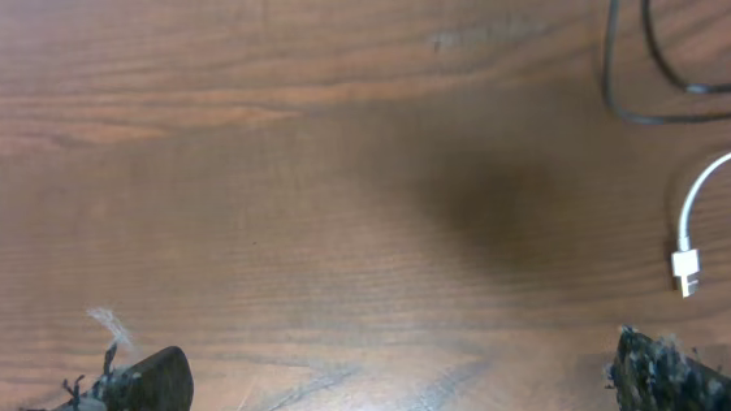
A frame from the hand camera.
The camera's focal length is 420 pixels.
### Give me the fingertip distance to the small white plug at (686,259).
0.234 meters

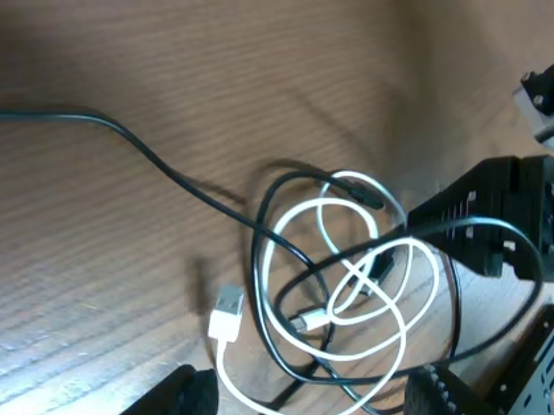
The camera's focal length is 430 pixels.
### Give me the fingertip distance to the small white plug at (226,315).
0.116 meters

